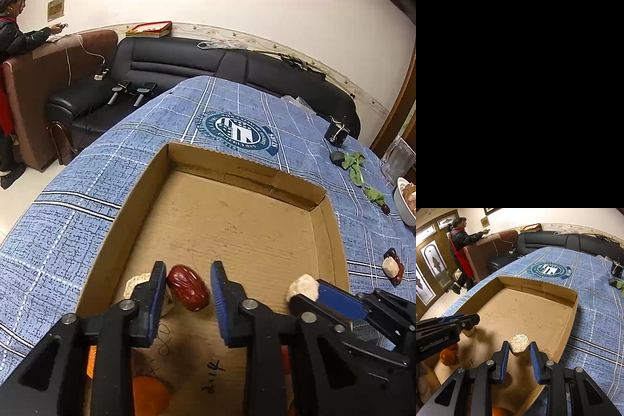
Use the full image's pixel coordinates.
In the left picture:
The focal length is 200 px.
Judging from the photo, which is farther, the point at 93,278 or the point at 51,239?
the point at 51,239

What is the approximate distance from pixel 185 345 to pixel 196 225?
0.107 m

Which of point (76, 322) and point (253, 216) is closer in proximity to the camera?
point (76, 322)

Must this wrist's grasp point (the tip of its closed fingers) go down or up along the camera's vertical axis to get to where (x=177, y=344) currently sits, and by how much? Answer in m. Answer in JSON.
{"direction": "down", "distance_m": 0.058}

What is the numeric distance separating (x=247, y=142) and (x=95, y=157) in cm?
23.4

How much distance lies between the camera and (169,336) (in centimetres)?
11.8

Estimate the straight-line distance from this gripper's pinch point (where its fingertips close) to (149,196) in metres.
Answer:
0.085

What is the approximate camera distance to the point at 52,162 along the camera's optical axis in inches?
45.66

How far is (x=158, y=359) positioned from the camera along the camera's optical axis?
105 millimetres

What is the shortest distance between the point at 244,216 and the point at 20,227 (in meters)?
0.238

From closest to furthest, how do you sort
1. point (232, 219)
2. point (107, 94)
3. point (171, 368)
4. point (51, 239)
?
point (171, 368) < point (51, 239) < point (232, 219) < point (107, 94)

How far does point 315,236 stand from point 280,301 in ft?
0.331

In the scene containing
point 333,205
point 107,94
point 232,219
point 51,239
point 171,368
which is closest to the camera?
point 171,368

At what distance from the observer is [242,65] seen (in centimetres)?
98.3

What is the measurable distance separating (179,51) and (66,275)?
1.380m

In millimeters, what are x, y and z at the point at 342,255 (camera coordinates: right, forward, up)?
(139, 162, -46)

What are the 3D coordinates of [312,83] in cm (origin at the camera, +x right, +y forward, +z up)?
(69.7, 96.4, 80.5)

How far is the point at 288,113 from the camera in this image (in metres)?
0.480

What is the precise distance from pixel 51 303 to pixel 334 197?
38.6cm

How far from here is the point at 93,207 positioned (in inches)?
6.57

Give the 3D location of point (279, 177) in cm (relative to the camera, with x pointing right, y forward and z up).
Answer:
(8.2, 21.4, 3.5)

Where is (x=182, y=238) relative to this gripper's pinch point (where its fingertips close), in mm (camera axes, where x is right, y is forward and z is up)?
(-10, 46, 13)

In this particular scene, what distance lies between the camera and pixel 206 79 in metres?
0.470

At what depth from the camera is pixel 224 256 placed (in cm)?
17.1

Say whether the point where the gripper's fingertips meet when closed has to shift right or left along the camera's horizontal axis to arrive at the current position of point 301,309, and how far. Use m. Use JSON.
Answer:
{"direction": "right", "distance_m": 0.083}

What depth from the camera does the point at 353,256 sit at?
0.211 metres
